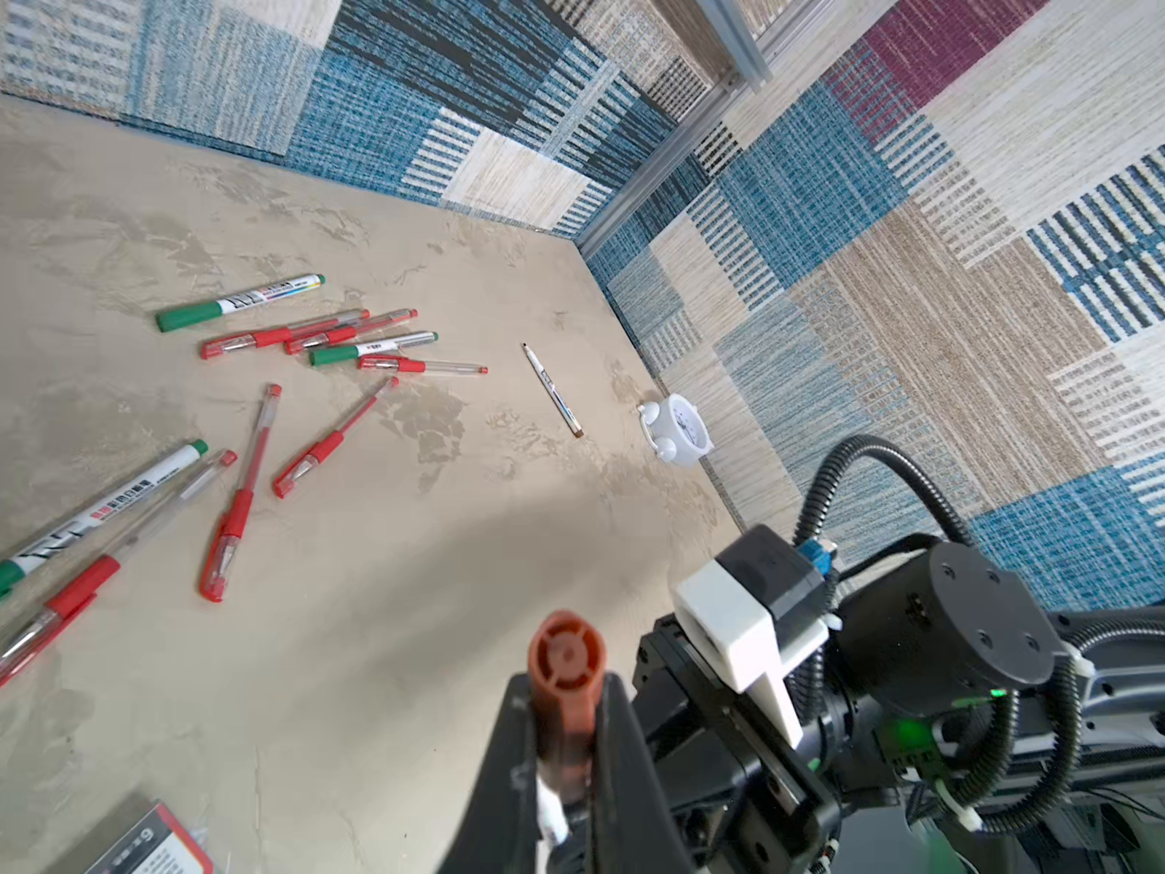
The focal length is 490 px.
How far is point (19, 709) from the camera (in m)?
0.217
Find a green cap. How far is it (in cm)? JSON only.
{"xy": [181, 317], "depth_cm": 33.9}
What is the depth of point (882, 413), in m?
0.728
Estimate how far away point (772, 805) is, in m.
0.195
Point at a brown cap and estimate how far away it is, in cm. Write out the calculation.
Location: (564, 650)
Endpoints: (532, 706), (595, 706)
Size in pixels = 595 - 532 = 63 px
Actual size ≈ 1.0 cm
Depth = focal length * actual size / size in pixels = 490 * 1.0 / 63 = 7.8 cm
